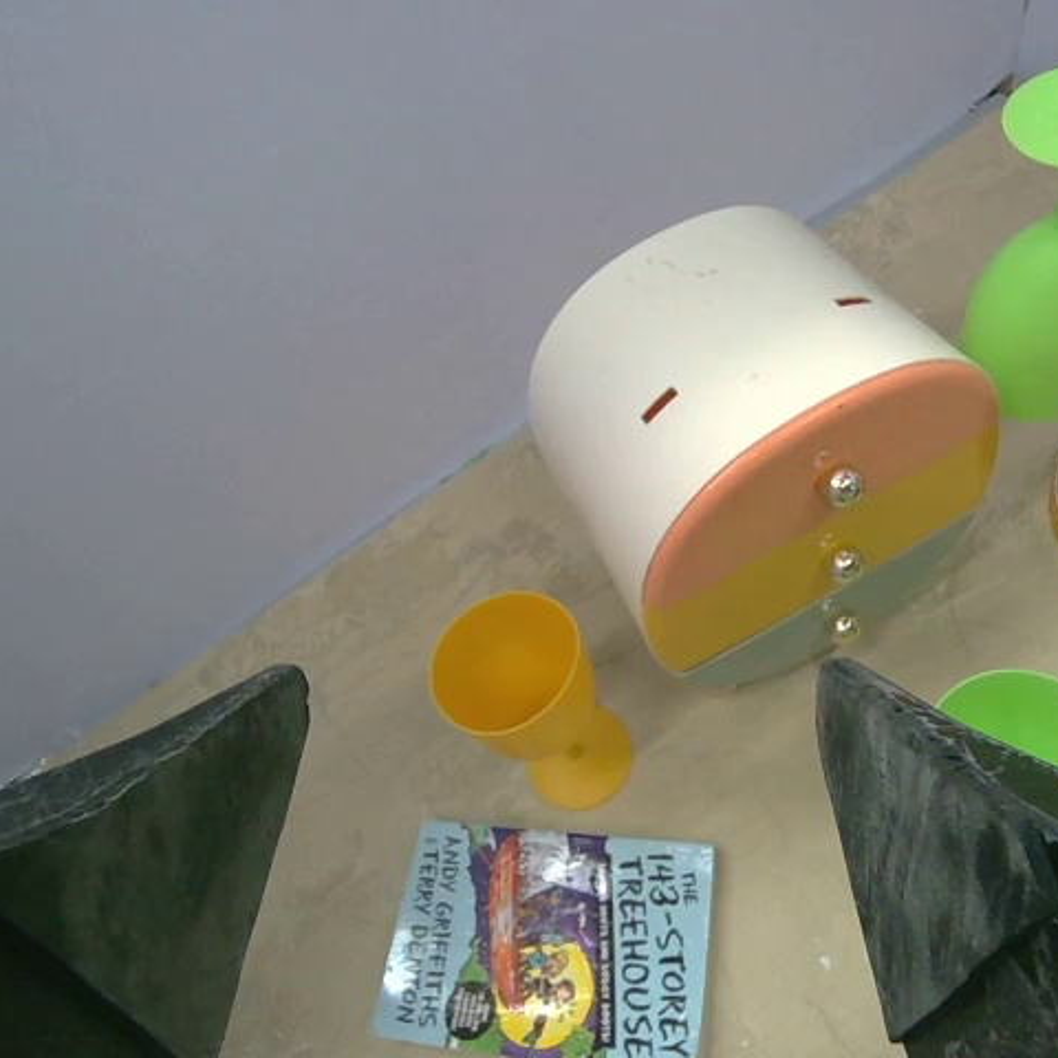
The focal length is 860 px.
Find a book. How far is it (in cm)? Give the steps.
Position in the image: (543, 942)
Opposite edges: (394, 931), (706, 959)
Size in pixels = √((706 − 394)² + (959 − 931)²) = 313 px
True size ≈ 19.7 cm
Distance from the camera = focal length × true size / size in pixels = 860 × 19.7 / 313 = 54.1 cm
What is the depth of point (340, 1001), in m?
0.55
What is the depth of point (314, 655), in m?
0.69
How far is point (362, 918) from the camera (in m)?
0.57
